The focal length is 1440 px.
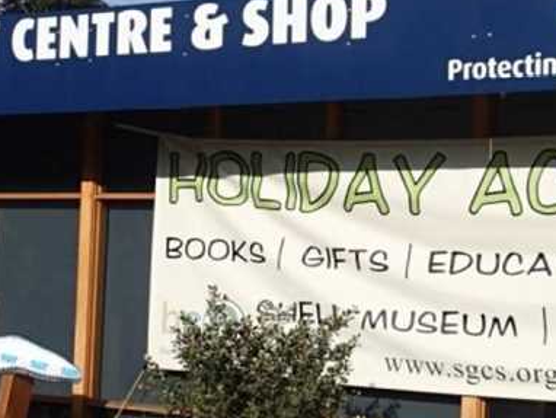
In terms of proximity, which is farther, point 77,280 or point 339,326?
point 77,280

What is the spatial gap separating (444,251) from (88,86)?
2502 mm

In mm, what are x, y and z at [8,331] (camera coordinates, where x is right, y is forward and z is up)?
(-1976, 10492, -895)

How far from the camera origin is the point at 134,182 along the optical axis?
1004cm

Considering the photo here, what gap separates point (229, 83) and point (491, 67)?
167 cm

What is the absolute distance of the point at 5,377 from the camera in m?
8.51

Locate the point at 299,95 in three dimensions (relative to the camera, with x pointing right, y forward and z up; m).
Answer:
(0.12, 8.38, 0.66)

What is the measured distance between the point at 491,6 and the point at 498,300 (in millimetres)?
1760

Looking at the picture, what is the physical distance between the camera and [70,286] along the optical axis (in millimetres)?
10203

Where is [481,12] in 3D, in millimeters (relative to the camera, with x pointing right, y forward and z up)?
(1095, 7776, 1060)

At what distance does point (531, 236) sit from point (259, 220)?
181cm

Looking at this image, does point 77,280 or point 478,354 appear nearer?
point 478,354

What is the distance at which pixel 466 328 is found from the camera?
8.50 m

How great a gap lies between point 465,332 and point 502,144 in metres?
1.13

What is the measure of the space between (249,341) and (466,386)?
138 cm

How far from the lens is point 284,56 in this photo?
840 cm

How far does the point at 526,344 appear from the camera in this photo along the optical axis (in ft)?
27.3

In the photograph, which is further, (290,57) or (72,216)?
(72,216)

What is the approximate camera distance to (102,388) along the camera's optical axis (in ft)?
32.9

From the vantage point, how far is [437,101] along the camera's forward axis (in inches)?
352

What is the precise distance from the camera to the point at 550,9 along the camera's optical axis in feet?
24.8
